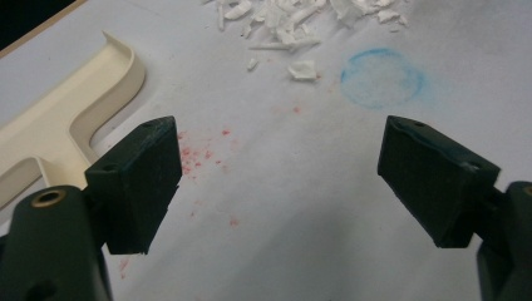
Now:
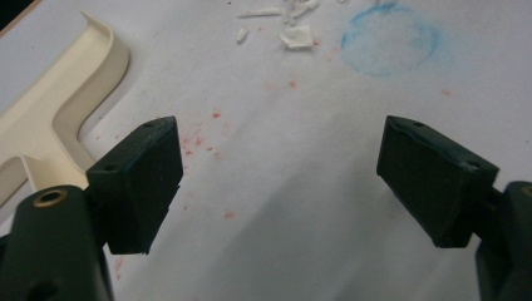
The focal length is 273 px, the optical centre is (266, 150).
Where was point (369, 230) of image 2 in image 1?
[361, 240]
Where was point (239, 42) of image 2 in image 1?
[249, 69]
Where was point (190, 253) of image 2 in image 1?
[195, 256]
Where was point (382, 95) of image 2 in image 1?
[375, 125]
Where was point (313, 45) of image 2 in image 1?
[316, 78]
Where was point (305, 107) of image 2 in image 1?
[307, 130]
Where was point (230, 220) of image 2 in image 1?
[234, 226]
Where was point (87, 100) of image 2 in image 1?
[103, 111]
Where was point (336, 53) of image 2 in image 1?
[336, 86]
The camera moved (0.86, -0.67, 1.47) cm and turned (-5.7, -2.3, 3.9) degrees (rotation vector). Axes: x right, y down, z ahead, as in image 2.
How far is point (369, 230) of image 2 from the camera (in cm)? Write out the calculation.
Same point in image 1: (361, 240)
Lens distortion: small
Without the rotation = (361, 240) rotated by (5.7, 2.3, -3.9) degrees = (376, 205)
Shift in y = 205 - 230 = -25 px
Pixels from centre = 205 - 150 = 55 px
Depth = (focal length * move down - pixels from centre * move ahead) / shift = (273 * (-0.67) - 55 * 1.47) / (-25) = (-182.91 - 80.85) / (-25) = -263.76 / (-25) = 10.6 cm
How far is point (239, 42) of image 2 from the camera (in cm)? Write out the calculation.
Same point in image 1: (249, 69)
Lens distortion: small
Without the rotation = (249, 69) rotated by (5.7, 2.3, -3.9) degrees = (253, 40)
Shift in x = 253 - 239 = 14 px
Pixels from centre = 253 - 266 = -13 px
Depth = (focal length * move right - pixels from centre * move ahead) / shift = (273 * 0.86 - (-13) * 1.47) / 14 = (234.78 - (-19.11)) / 14 = 253.89 / 14 = 18.1 cm
